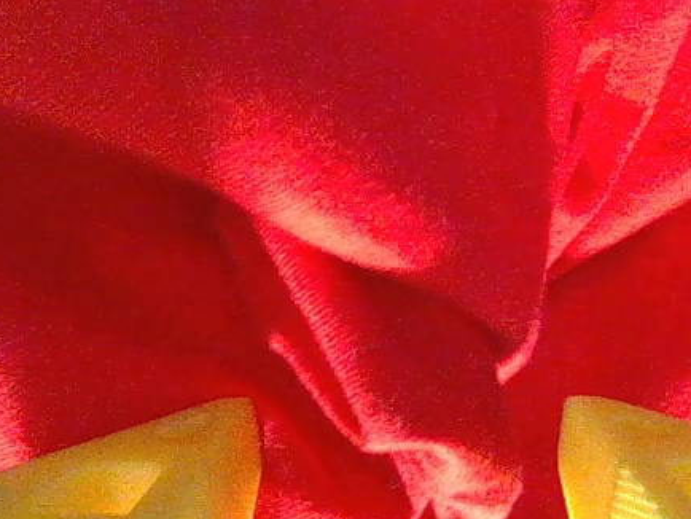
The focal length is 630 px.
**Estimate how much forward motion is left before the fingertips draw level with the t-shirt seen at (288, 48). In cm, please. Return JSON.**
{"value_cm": 1.3}

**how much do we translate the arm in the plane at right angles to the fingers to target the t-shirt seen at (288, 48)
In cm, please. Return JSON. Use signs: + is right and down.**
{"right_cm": -1.6, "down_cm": -5.4}

